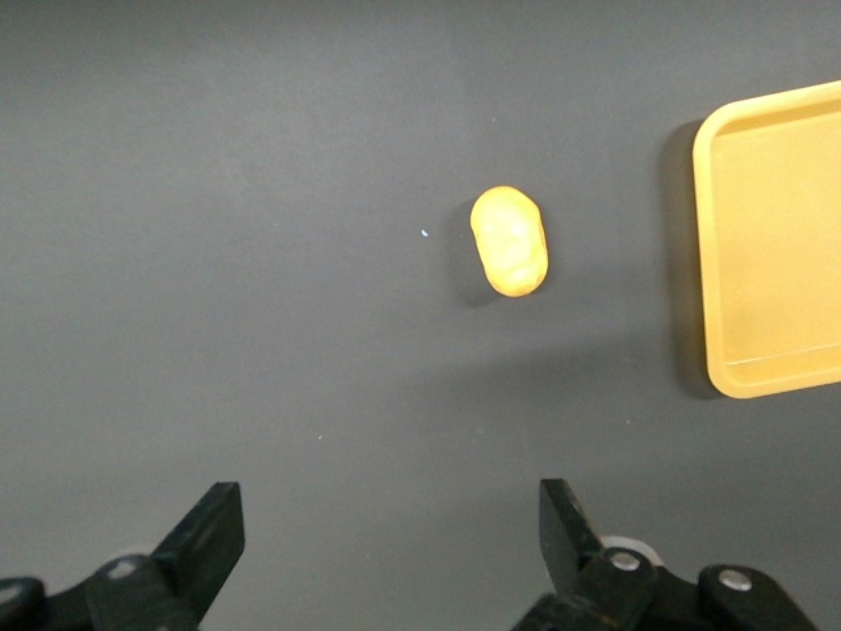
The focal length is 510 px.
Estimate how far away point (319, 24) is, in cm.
42.0
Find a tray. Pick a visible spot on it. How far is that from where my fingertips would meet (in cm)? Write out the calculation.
Where the fingertips would meet: at (392, 513), depth ≈ 16.4 cm
Tray: at (766, 158), depth ≈ 44.3 cm
Ahead = object depth - fingertip depth = 44.3 - 16.4 = 27.9 cm
Right of the fingertips ≈ 31.1 cm
Down from the fingertips ≈ -20.5 cm
Total distance = √(ahead² + right² + down²) = √(27.9² + 31.1² + (-20.5)²) = 46.5 cm
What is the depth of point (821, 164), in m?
0.445
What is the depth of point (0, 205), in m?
0.450
